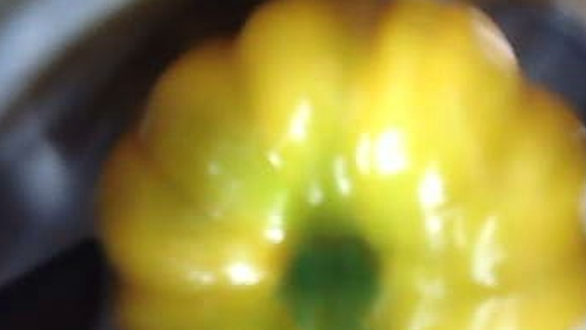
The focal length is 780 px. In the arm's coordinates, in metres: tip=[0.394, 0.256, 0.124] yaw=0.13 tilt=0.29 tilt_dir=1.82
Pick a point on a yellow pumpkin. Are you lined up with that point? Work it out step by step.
Yellow pumpkin: at (353, 234)
Where the gripper would land: (362, 262)
Offset right in the picture ≈ 0.000 m
Offset up in the picture ≈ 0.012 m
Picture right, in the arm's axes = (cos(yaw), sin(yaw)) = (cos(0.13), sin(0.13)) = (0.992, 0.130)
Picture up, in the arm's axes = (-sin(yaw), cos(yaw)) = (-0.130, 0.992)
Move = offset right · picture right + offset up · picture up = 0.000 · (0.992, 0.130) + 0.012 · (-0.130, 0.992) = (-0.002, 0.012) m
New position = tip + move = (0.394, 0.256) + (-0.002, 0.012) = (0.392, 0.268) m
Length of the move = √((-0.002)² + 0.012²) = 0.012 m
Lined up (within 0.02 m)? 0.012 < 0.02, so yes
